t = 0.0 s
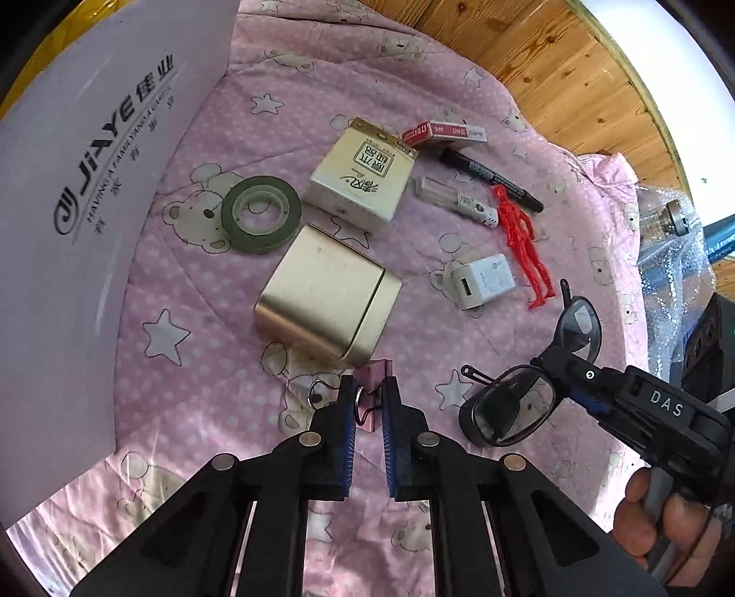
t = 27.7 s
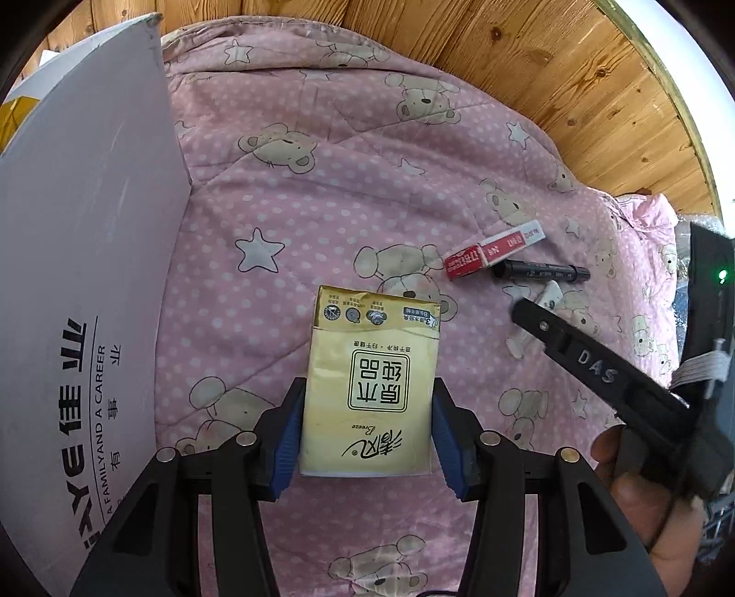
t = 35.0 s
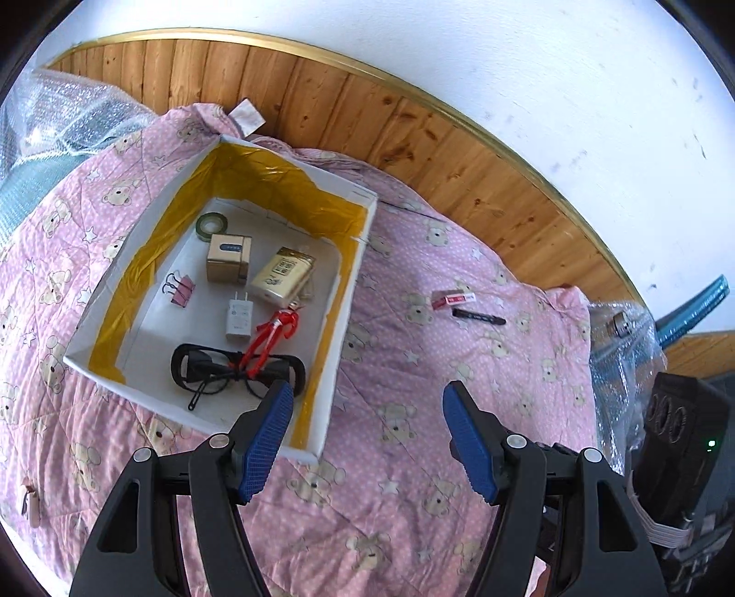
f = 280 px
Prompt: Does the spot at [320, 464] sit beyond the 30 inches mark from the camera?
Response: No.

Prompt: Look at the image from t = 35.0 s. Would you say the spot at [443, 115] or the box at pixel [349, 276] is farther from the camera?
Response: The spot at [443, 115] is deeper.

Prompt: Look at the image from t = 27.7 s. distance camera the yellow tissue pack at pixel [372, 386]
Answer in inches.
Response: Close to 4.0 inches.

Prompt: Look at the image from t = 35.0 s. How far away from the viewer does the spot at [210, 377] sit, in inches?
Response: That's 10.0 inches.

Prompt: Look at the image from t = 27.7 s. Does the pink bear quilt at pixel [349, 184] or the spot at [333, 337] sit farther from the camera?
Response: Looks like the pink bear quilt at pixel [349, 184].

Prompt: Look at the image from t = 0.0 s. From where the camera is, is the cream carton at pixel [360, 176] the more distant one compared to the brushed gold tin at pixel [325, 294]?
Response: Yes.

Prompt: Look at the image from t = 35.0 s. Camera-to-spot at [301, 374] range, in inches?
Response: About 11.8 inches.

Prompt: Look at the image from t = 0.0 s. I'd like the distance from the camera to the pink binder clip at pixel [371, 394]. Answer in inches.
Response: That's 4.8 inches.

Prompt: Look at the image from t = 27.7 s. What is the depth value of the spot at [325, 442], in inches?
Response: I'd estimate 3.7 inches.

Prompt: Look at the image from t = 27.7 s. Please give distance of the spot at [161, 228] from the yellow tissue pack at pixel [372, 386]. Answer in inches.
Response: About 4.9 inches.

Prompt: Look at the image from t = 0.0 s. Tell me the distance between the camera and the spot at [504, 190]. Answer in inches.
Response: Close to 9.1 inches.

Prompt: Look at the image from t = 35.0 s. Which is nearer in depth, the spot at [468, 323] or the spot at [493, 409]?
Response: the spot at [493, 409]

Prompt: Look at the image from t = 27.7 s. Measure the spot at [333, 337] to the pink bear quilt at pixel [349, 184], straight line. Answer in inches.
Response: About 4.3 inches.

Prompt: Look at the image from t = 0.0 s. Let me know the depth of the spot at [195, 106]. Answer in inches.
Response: The depth is 5.4 inches.

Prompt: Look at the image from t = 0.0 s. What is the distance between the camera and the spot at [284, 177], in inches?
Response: 6.4 inches.

